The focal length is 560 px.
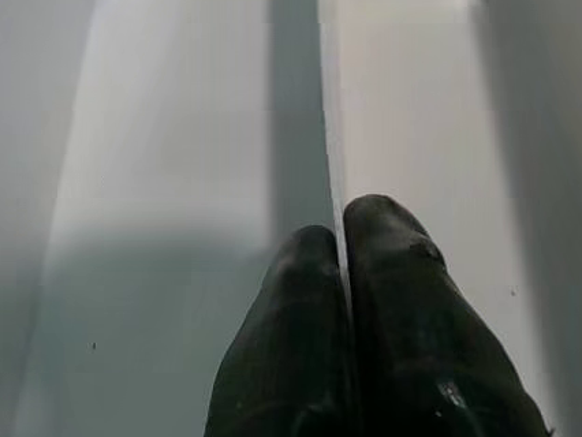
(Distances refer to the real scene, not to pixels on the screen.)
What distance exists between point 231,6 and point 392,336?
0.12m

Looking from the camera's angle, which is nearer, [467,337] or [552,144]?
[467,337]

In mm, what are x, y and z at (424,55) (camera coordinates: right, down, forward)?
(34, -41, 138)

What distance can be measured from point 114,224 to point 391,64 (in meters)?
0.08

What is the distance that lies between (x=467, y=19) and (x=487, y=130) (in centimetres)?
3.3

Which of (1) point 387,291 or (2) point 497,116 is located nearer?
(1) point 387,291

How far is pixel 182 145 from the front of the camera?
5.51 inches

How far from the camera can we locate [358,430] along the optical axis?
6.3 centimetres

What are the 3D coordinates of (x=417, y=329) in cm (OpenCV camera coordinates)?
(1.4, 1.3, 6.4)

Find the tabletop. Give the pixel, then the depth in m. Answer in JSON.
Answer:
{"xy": [170, 53], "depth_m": 0.154}

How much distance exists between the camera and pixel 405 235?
0.08 m

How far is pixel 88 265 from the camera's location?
131mm

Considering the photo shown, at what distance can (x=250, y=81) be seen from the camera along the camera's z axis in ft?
0.47

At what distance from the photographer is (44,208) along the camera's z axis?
136 millimetres

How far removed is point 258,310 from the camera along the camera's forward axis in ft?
0.24

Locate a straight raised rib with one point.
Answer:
[331,67]

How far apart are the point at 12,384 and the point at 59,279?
0.079ft

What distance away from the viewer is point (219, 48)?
151mm
